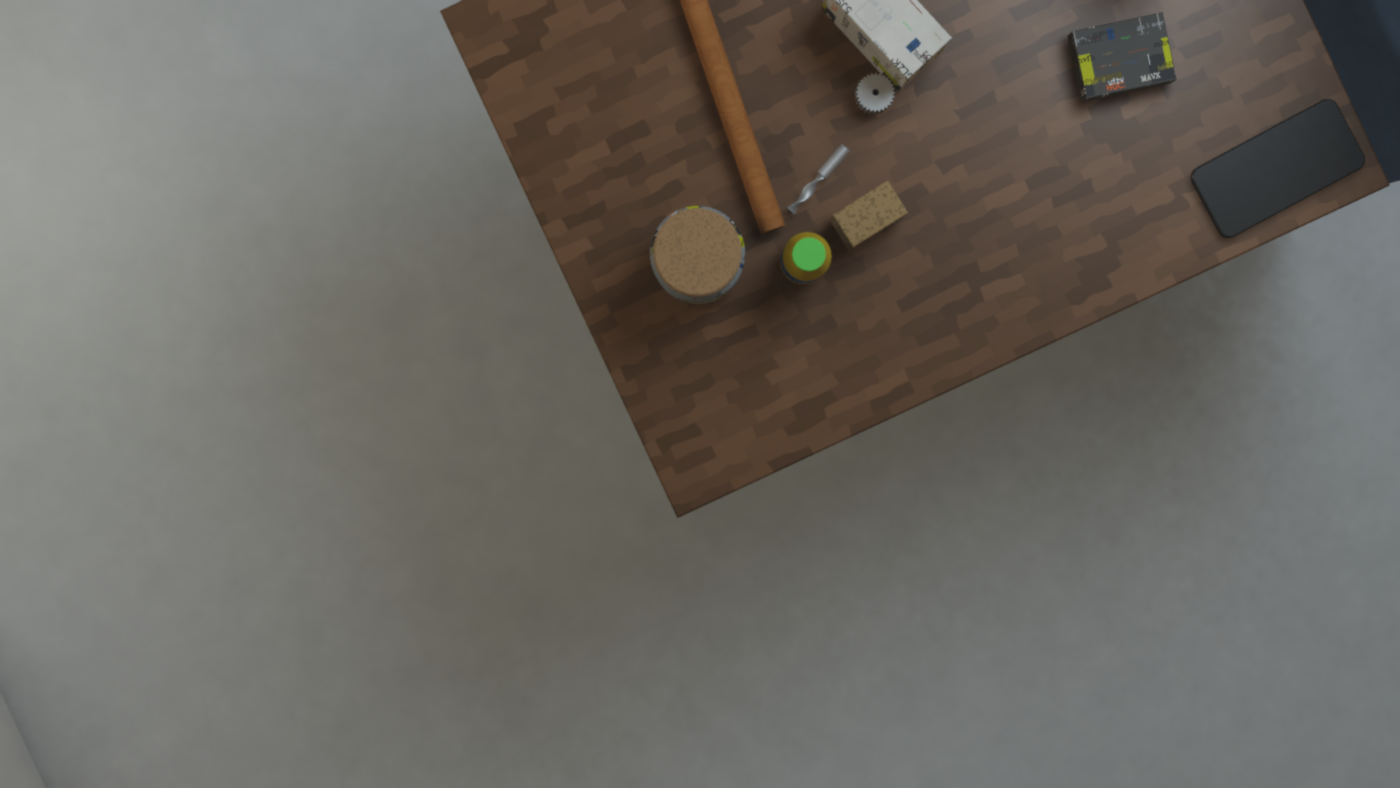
more distant: the jar @ (x=697, y=254) or the spot at (x=304, y=585): the spot at (x=304, y=585)
the bottle @ (x=805, y=258) ↔ the spot at (x=754, y=583) distance: 0.84 metres
the spot at (x=754, y=583) range from camera: 2.49 metres
